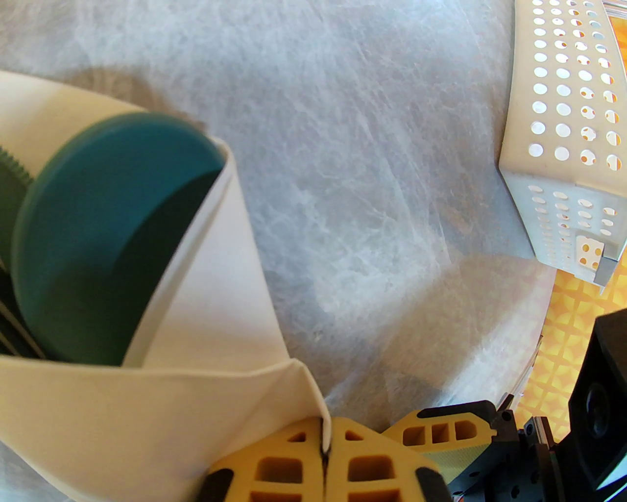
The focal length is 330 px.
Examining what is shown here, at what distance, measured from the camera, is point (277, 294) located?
0.264ft

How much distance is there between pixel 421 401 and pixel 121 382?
0.158m

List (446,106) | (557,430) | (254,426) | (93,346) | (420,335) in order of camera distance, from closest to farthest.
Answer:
(93,346) < (254,426) < (446,106) < (420,335) < (557,430)

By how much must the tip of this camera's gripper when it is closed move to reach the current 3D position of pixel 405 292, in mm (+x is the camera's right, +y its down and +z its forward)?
(39, -34, 26)

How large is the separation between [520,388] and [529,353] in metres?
0.133

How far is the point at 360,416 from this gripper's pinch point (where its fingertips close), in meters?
0.043

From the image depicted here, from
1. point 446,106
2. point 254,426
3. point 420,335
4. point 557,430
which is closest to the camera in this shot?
point 254,426

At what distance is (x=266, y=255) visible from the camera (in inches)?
2.97

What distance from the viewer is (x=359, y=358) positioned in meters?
0.110

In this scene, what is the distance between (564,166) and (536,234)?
103mm

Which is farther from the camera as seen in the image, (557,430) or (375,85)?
(557,430)

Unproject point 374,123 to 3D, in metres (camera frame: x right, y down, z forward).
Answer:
(0.017, -0.040, 0.087)

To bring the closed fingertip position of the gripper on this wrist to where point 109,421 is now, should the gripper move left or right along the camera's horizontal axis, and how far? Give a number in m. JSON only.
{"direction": "left", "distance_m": 0.029}

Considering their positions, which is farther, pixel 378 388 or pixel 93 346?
pixel 378 388

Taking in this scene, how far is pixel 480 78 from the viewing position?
12.5 centimetres

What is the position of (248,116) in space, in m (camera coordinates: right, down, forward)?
(-0.014, -0.030, 0.063)

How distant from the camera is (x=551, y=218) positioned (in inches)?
6.37

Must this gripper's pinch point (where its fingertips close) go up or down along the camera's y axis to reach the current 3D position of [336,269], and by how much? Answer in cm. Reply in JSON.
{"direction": "up", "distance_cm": 4.4}

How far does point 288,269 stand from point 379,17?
81 mm

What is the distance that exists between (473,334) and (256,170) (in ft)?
0.583

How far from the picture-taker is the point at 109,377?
4.2 centimetres

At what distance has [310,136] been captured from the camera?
7.4 centimetres

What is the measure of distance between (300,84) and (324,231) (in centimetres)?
3.8

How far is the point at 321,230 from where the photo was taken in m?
0.084

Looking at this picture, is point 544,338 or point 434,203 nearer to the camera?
point 434,203

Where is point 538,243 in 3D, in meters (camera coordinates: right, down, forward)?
(0.183, -0.015, 0.220)

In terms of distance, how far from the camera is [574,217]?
139 millimetres
